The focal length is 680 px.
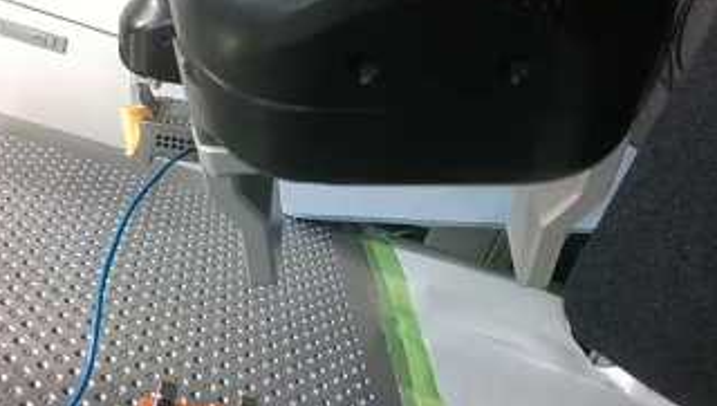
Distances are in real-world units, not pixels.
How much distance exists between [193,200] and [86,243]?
6.99 inches

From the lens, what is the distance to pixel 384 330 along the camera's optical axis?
25.56 inches

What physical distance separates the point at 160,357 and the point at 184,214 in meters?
0.252

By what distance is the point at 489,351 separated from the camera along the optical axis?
71.9cm

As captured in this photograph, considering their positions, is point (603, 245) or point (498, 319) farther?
point (603, 245)

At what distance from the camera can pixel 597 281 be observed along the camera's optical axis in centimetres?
86.7

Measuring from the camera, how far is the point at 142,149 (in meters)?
0.371

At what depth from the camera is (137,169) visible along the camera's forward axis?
78.1cm

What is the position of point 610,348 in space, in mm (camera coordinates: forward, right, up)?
(840, 311, -180)

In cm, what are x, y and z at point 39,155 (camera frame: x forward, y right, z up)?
(71.9, -33.7, 4.9)

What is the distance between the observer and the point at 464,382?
2.057 feet

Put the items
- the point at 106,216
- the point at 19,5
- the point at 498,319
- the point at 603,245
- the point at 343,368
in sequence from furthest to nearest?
the point at 19,5 > the point at 603,245 > the point at 498,319 > the point at 106,216 > the point at 343,368

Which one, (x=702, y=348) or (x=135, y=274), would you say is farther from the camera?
(x=702, y=348)

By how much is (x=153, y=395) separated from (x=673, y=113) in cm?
68.3

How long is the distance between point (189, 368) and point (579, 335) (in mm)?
564

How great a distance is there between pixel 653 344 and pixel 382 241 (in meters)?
0.343

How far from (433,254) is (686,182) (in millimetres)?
311

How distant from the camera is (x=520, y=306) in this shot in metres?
0.862

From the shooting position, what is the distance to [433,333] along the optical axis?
27.17 inches

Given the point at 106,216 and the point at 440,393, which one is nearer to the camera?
the point at 440,393

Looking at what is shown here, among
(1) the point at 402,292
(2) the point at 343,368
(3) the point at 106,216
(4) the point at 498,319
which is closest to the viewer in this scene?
(2) the point at 343,368

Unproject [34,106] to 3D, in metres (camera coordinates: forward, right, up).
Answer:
(1.169, -0.554, 0.164)

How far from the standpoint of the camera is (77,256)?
0.570 metres
